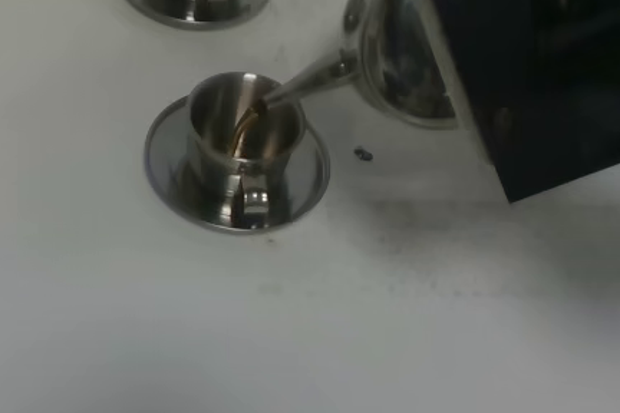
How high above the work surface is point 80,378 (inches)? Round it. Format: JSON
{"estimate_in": 0}
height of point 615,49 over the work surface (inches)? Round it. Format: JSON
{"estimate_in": 7}
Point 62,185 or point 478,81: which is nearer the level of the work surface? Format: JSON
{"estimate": "point 62,185"}
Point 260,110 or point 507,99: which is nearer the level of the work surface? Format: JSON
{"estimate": "point 260,110"}
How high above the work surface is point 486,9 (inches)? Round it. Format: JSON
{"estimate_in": 7}
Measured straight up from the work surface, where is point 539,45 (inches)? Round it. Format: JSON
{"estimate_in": 7}
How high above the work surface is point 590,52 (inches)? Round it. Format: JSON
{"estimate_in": 7}
